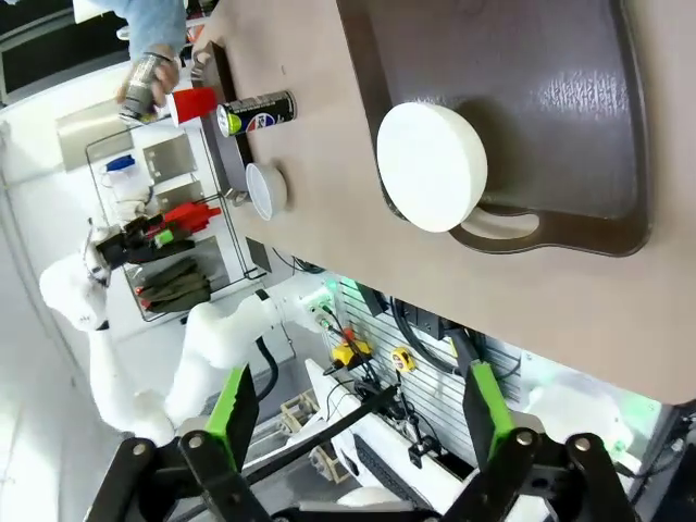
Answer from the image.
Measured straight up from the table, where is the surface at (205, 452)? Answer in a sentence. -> Measured up from the table, the surface at (205, 452) is at 28.2 centimeters.
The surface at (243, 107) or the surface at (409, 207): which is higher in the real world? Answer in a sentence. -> The one that's higher is the surface at (243, 107).
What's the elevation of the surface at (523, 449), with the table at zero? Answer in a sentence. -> The surface at (523, 449) is 21.6 centimeters above the table.
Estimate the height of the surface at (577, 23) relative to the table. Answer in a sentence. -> Measured up from the table, the surface at (577, 23) is at 0.0 centimeters.
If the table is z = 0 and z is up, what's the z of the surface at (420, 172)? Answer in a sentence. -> Measured up from the table, the surface at (420, 172) is at 5.7 centimeters.
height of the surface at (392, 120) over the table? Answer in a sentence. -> Relative to the table, the height of the surface at (392, 120) is 5.6 centimeters.
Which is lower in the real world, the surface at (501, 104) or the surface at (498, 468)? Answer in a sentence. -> The one that's lower is the surface at (501, 104).
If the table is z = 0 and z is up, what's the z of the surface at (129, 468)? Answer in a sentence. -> Relative to the table, the height of the surface at (129, 468) is 30.4 centimeters.
